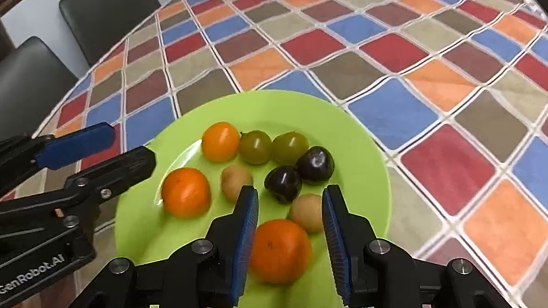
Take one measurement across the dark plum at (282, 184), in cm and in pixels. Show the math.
True size ≈ 2.4 cm
Opposite edges: (273, 195), (296, 170)
Apparent size = √((296 - 273)² + (195 - 170)²) = 34 px
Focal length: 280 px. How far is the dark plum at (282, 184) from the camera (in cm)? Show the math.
Depth = focal length × true size / apparent size = 280 × 2.4 / 34 = 19.8 cm
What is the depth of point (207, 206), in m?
0.200
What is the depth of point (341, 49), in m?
0.342
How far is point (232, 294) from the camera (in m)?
0.063
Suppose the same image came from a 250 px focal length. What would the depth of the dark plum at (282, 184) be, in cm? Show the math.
Depth = focal length × true size / apparent size = 250 × 2.4 / 34 = 17.6 cm
